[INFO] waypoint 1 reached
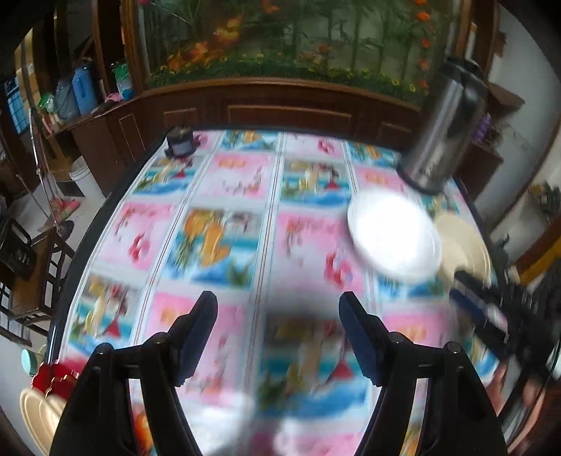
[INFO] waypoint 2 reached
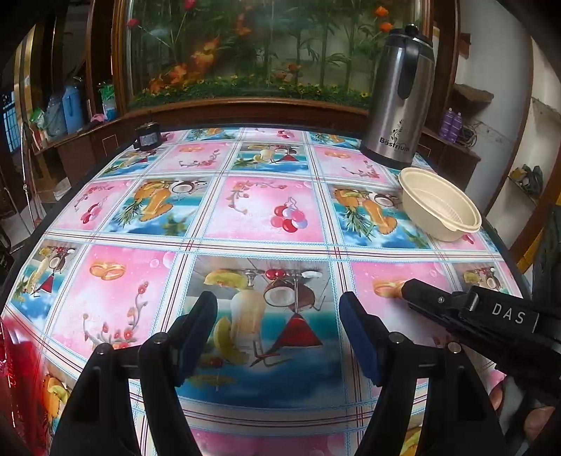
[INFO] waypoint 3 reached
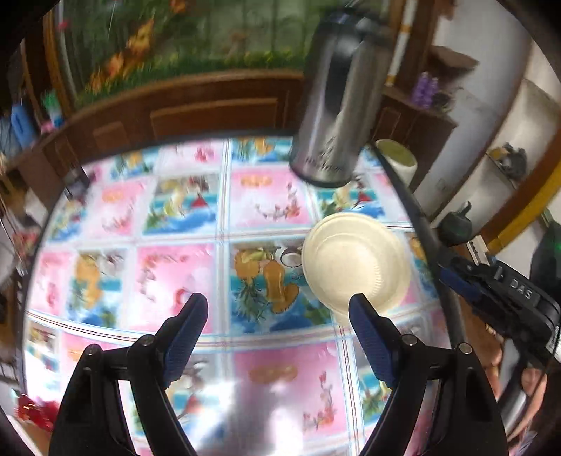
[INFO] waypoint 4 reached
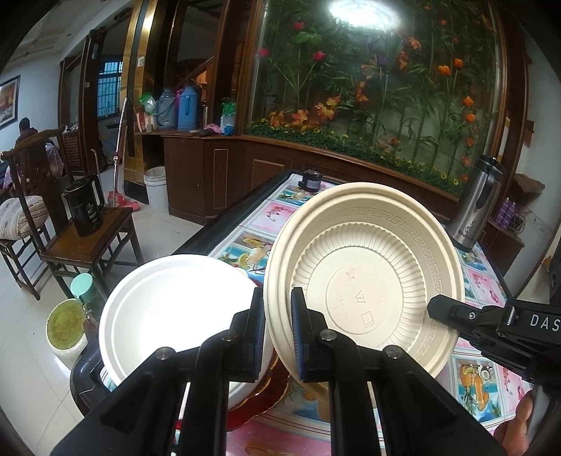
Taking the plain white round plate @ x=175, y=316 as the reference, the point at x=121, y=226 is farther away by 61.8 centimeters.
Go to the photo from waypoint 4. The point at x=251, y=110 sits 128.3 centimeters from the camera.
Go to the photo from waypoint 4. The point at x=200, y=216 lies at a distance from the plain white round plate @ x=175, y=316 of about 152.8 centimeters.
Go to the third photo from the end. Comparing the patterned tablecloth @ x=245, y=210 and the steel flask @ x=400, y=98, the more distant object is the steel flask.
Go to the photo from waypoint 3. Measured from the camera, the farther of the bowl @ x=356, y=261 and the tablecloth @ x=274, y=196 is the tablecloth.
